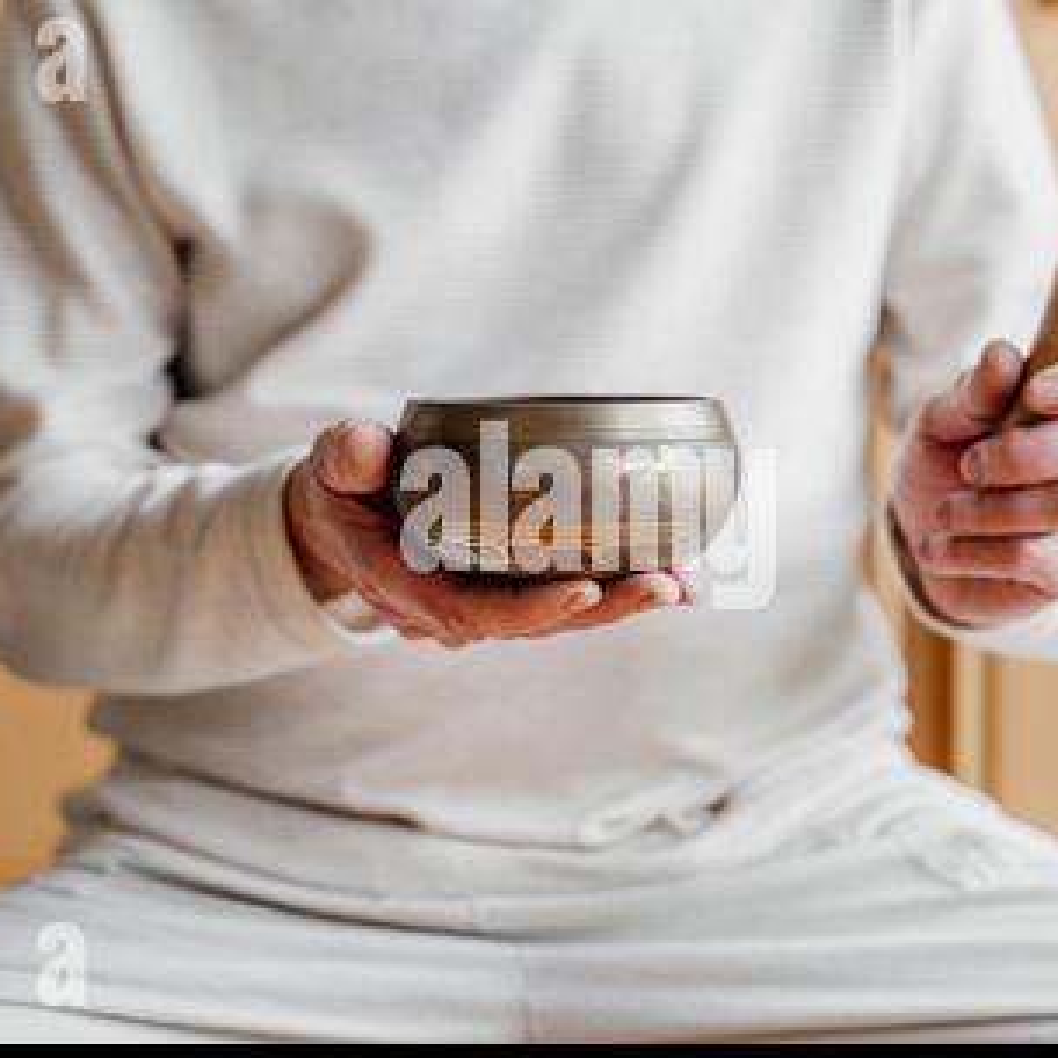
What is the longest dimension of the tibetan singing bowl at pixel (565, 482)?
131 mm
